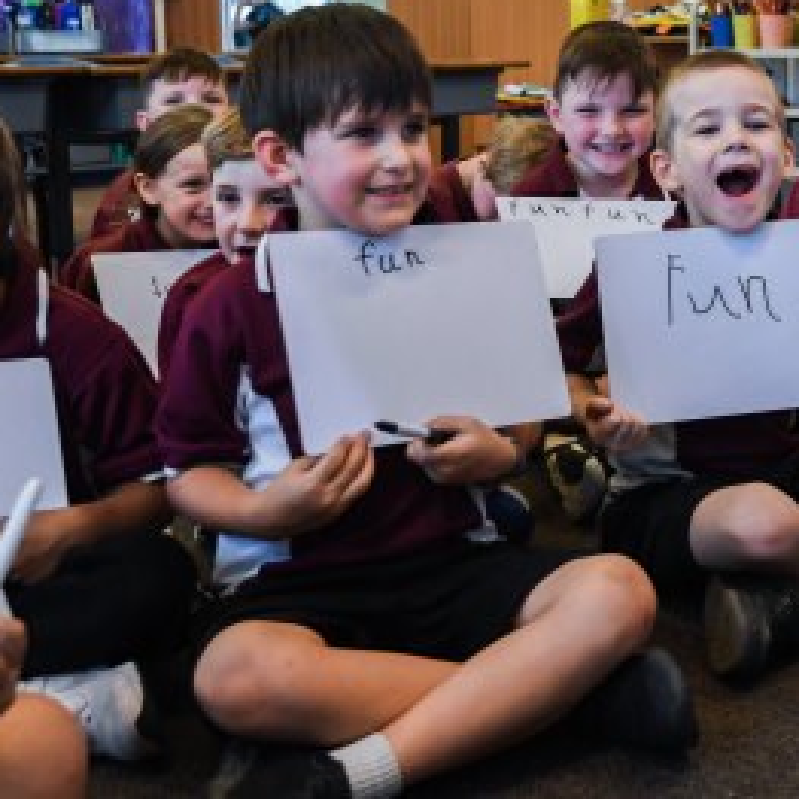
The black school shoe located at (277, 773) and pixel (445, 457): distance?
0.34 metres
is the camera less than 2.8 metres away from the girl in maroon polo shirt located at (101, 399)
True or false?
true
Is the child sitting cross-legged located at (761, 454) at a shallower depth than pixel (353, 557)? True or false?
false
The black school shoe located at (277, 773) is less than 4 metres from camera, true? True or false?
true
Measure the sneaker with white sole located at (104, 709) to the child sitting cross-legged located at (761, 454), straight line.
0.80 metres
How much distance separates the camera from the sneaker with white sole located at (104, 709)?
1.86 metres
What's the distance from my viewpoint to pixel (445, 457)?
1.87 metres
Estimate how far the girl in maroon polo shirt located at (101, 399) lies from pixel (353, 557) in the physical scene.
0.32 metres
